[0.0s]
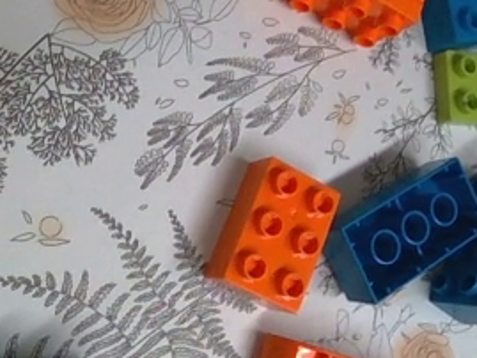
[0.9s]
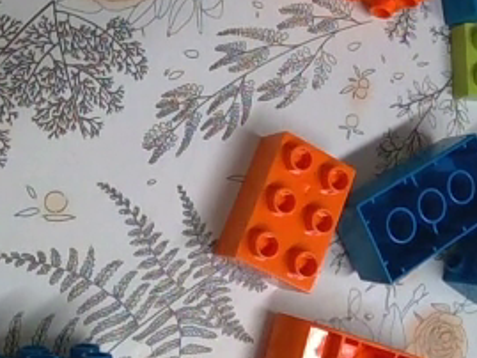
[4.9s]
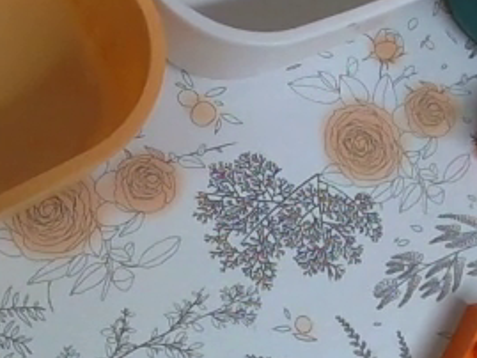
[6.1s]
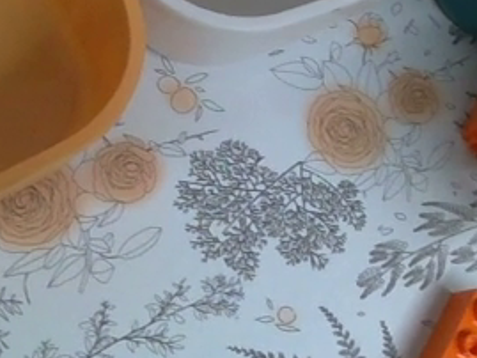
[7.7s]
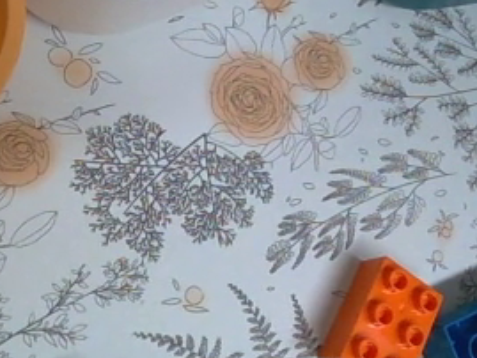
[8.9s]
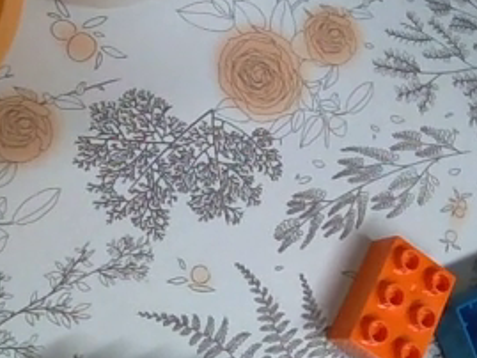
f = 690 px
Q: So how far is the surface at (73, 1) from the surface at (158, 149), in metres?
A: about 0.068 meters
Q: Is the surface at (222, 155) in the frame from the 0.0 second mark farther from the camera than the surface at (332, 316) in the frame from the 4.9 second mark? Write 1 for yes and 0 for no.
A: 0
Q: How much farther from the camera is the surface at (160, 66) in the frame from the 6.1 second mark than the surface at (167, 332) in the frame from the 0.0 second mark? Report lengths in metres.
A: 0.059 meters
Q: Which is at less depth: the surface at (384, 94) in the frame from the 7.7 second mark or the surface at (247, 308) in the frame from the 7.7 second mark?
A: the surface at (247, 308) in the frame from the 7.7 second mark
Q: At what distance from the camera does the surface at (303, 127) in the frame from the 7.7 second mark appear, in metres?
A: about 0.316 meters
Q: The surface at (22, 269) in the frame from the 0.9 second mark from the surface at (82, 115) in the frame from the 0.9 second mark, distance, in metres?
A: about 0.054 meters
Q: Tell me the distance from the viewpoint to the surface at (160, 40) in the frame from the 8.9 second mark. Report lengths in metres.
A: about 0.287 meters
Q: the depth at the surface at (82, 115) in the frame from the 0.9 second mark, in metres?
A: about 0.231 meters
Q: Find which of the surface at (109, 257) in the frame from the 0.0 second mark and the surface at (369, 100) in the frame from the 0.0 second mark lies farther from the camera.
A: the surface at (369, 100) in the frame from the 0.0 second mark
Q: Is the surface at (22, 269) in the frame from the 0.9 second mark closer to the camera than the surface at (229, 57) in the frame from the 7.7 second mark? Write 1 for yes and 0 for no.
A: 1
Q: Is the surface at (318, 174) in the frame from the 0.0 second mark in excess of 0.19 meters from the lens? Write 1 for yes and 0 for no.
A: 1
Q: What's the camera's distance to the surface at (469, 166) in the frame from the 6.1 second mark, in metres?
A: about 0.339 meters
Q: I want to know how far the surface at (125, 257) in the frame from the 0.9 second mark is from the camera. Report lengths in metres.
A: about 0.235 meters
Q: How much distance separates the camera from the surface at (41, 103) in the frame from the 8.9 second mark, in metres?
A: about 0.263 meters
